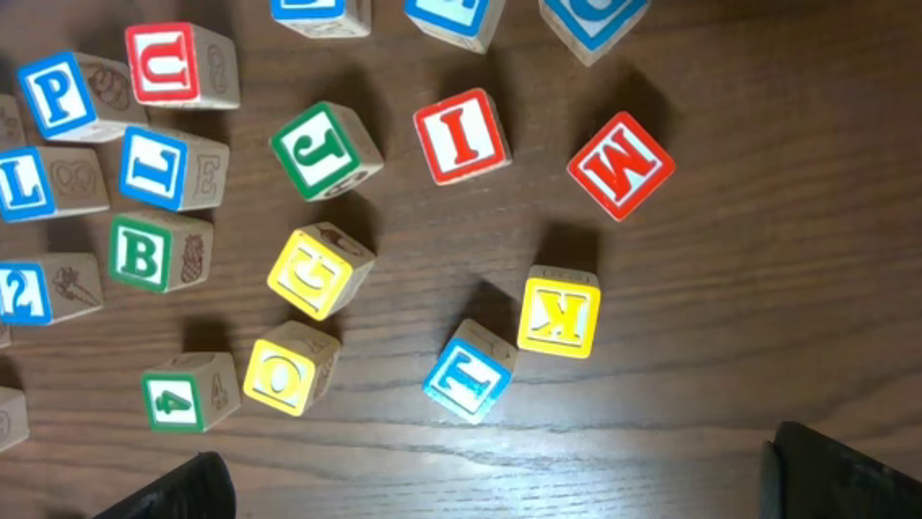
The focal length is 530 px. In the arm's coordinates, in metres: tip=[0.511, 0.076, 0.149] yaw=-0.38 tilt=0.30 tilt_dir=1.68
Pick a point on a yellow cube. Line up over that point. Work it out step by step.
Yellow cube: at (563, 293)
Where the gripper would land: (529, 325)
Offset right in the picture: about 0.014 m
Offset up in the picture: about 0.014 m
Picture right, in the arm's axes = (cos(yaw), sin(yaw)) = (cos(-0.38), sin(-0.38)) = (0.929, -0.371)
Picture up, in the arm's axes = (-sin(yaw), cos(yaw)) = (0.371, 0.929)
Move = offset right * picture right + offset up * picture up = 0.014 * (0.929, -0.371) + 0.014 * (0.371, 0.929) = (0.018, 0.008) m
Goal = tip + move = (0.511, 0.076) + (0.018, 0.008) = (0.529, 0.084) m
Distance to move = sqrt(0.018^2 + 0.008^2) = 0.01970 m
Lined up before moving (within 0.02 m)? 0.01970 < 0.02, so yes
